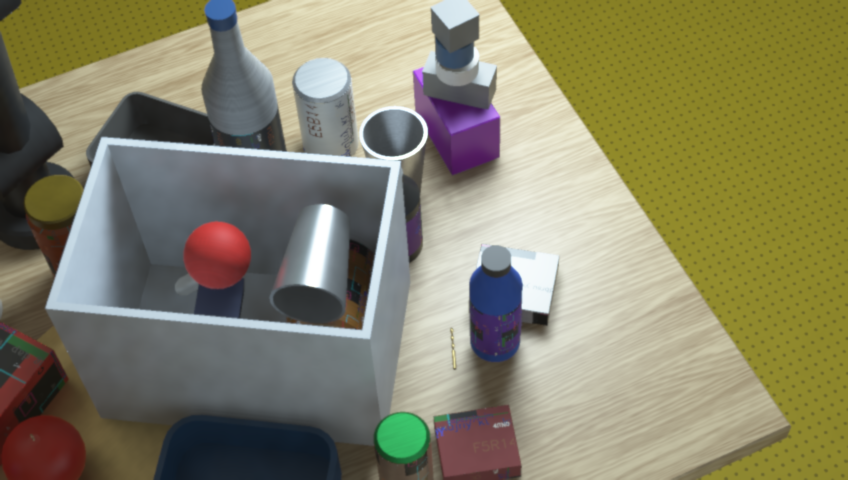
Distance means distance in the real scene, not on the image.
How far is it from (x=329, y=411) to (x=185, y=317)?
19.3cm

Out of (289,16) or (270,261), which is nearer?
(270,261)

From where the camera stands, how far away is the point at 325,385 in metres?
1.307

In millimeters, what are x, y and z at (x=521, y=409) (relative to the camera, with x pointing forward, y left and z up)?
(1422, -101, -176)

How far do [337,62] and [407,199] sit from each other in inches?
7.70

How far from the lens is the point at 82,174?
5.301 ft

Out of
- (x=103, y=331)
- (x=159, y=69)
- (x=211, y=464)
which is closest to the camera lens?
(x=103, y=331)

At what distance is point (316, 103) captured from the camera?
1.512 m

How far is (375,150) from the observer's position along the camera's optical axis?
5.075ft

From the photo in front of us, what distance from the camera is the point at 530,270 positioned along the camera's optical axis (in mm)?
1486

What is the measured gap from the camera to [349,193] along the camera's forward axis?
1374 millimetres

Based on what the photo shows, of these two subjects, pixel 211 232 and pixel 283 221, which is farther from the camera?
pixel 283 221

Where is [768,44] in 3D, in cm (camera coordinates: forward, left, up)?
(291.7, -73.3, 41.6)

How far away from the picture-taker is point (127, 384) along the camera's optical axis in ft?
4.461

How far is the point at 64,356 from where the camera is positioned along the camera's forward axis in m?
1.477

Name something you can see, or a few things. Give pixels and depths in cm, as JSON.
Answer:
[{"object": "cup", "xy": [314, 267], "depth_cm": 129.2}]

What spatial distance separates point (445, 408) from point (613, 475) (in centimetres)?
18.5

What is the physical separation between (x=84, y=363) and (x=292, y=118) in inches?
17.69
